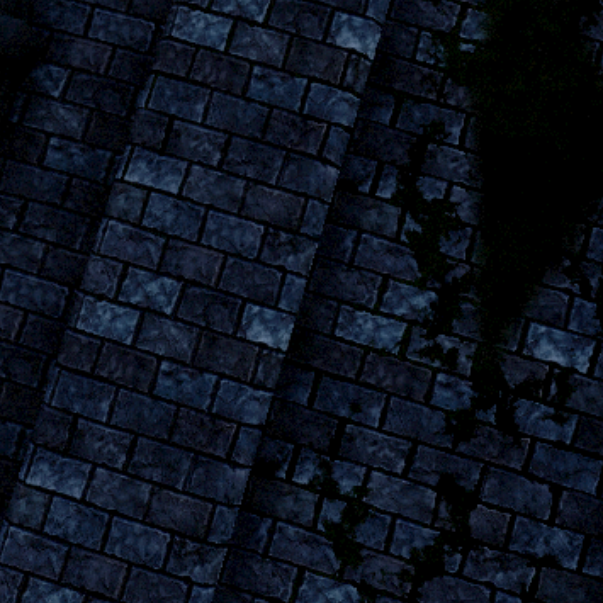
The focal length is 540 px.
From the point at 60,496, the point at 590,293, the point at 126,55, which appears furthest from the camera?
the point at 590,293

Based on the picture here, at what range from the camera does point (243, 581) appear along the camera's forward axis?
281 cm

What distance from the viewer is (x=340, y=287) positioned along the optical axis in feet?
9.48

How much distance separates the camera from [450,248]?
9.66 feet

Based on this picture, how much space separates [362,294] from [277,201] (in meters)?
0.69

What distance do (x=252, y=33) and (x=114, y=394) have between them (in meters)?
1.86

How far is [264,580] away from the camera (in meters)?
2.82

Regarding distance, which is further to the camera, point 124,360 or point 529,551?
point 529,551

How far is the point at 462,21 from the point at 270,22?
3.61ft

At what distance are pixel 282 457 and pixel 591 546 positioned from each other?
1619mm

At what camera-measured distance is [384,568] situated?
9.43ft

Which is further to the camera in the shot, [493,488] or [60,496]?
[493,488]

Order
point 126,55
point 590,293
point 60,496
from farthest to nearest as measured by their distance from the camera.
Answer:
point 590,293 > point 126,55 > point 60,496

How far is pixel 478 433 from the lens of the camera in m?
2.93

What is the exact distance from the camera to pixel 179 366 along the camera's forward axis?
252cm

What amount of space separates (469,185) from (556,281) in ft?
2.19

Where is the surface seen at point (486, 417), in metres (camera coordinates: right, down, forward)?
(0.93, 0.59, 2.94)

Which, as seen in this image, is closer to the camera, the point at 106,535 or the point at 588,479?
the point at 106,535

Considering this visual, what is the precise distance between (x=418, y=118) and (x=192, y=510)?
2.29m

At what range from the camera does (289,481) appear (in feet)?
9.32

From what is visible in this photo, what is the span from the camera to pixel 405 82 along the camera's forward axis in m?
2.95

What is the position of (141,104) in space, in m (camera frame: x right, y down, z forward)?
(-0.79, -0.97, 2.56)

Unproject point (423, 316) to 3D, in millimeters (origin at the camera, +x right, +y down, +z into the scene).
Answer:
(622, 72, 2923)
